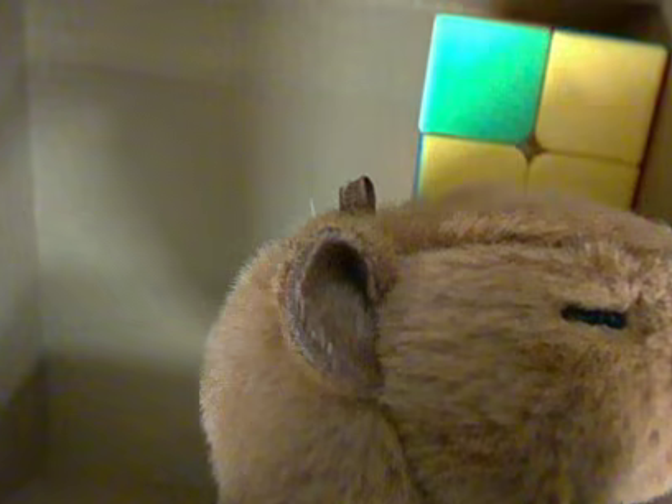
Starting from the centre of the picture, which direction leads toward the plush seen at (493, 379), right or left? -> Right.
If the camera moved only as far as the plush seen at (493, 379) is away, would it still fall short of the coloured cube seen at (544, 107)? -> Yes.
